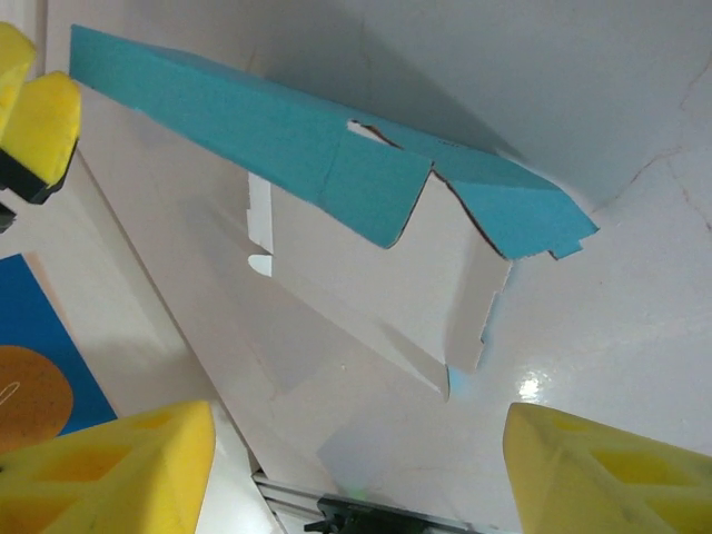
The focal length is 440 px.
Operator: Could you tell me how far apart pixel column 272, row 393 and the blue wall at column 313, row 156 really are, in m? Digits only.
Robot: 0.456
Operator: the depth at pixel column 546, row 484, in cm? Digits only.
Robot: 7.6
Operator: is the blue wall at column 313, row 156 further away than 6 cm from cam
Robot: Yes
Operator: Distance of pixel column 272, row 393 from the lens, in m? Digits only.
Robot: 0.547
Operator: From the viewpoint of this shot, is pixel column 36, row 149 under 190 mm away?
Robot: No
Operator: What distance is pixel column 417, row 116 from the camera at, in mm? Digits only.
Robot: 250
